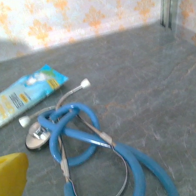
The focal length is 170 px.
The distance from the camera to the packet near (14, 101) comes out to 0.265 m.
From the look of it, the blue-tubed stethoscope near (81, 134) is 0.181 m from the camera.
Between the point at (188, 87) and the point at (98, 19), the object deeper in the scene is the point at (98, 19).
